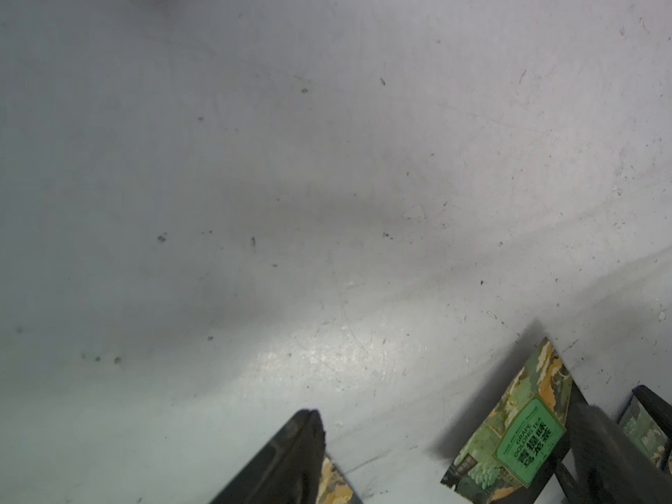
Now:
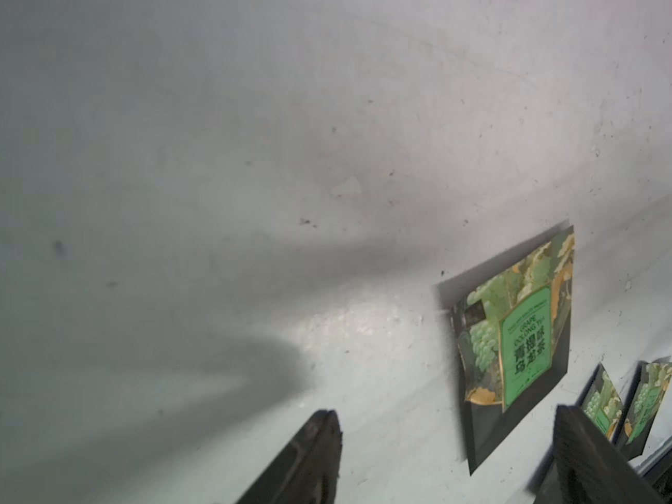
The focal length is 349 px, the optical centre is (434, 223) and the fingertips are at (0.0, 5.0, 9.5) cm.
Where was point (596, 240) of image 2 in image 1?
[622, 270]
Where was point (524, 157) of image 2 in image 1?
[549, 194]
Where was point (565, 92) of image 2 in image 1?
[585, 143]
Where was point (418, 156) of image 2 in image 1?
[464, 192]
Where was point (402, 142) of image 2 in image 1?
[453, 182]
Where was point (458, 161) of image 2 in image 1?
[495, 196]
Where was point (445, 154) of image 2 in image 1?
[485, 191]
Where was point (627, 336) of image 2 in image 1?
[665, 368]
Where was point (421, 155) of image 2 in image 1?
[466, 191]
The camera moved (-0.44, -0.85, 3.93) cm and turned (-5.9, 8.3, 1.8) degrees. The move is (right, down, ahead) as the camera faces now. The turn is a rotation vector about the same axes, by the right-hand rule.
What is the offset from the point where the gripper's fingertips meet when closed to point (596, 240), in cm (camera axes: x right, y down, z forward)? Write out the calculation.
In image 1: (622, 270)
Lens distortion: small
Without the rotation = (622, 270) rotated by (5.9, -8.3, -1.8) degrees = (561, 227)
Parallax in x = 561 - 596 = -35 px
Pixels from centre = 561 - 434 = 127 px
Depth = (focal length * move right - pixels from centre * move ahead) / parallax = (349 * (-0.44) - 127 * 3.93) / (-35) = (-153.56 - 499.11) / (-35) = -652.67 / (-35) = 18.6 cm
Right of the camera = (x - centre x) * depth / focal length = (596 - 434) * 18.6 / 349 = 8.6 cm
Down from the camera = (y - centre y) * depth / focal length = (240 - 223) * 18.6 / 349 = 0.9 cm
Offset = (right, down, depth) - fingertips = (8.6, 0.9, 18.6) - (0.0, 5.0, 9.5) = (8.6, -4.1, 9.1) cm
Would closing now pinch that exact spot? no
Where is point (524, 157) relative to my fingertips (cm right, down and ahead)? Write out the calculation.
In image 1: (549, 194)
Lens distortion: small
Without the rotation = (549, 194) rotated by (5.9, -8.3, -1.8) degrees = (495, 156)
Parallax in x = 495 - 524 = -29 px
Pixels from centre = 495 - 434 = 61 px
Depth = (focal length * move right - pixels from centre * move ahead) / parallax = (349 * (-0.44) - 61 * 3.93) / (-29) = (-153.56 - 239.73) / (-29) = -393.29 / (-29) = 13.6 cm
Right of the camera ~ 3.5 cm
Down from the camera ~ -2.4 cm
Offset = (right, down, depth) - fingertips = (3.5, -2.4, 13.6) - (0.0, 5.0, 9.5) = (3.5, -7.4, 4.1) cm
Would closing now pinch that exact spot? no
